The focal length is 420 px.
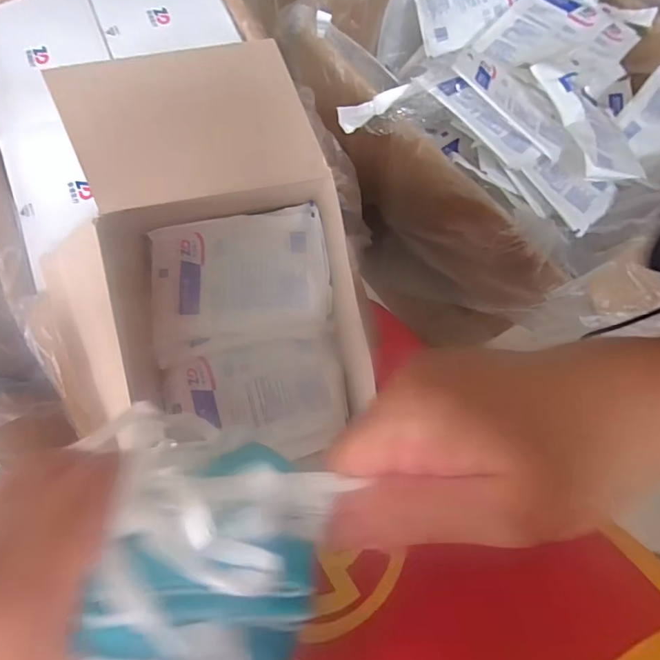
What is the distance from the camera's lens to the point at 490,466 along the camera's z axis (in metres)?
0.134

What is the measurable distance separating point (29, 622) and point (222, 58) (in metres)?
0.309

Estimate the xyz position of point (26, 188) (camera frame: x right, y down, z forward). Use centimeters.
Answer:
(-41.7, -19.4, 54.3)

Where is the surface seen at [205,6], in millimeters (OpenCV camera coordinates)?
(-197, -514, 639)

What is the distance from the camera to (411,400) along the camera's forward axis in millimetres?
146

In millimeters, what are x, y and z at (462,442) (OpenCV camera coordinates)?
(41, 35, 137)

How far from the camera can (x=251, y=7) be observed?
115.7 cm

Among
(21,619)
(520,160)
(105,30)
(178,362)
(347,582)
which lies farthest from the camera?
(105,30)

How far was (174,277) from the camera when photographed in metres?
0.459

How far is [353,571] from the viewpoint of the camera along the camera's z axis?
0.707ft

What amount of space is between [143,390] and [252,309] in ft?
0.467

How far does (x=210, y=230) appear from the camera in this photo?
46.4cm

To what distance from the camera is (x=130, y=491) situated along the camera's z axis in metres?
0.151

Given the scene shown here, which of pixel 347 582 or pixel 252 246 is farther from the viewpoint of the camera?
pixel 252 246

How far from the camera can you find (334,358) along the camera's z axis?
1.564 ft

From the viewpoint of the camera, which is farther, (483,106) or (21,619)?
(483,106)

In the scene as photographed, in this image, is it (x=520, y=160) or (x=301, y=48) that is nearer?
(x=520, y=160)

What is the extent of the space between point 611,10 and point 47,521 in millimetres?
922

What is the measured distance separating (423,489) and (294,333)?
1.113 ft

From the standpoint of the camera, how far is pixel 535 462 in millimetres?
132

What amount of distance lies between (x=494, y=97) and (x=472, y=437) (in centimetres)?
56.6

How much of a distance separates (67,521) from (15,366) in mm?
472

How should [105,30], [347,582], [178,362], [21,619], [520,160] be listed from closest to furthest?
1. [21,619]
2. [347,582]
3. [178,362]
4. [520,160]
5. [105,30]
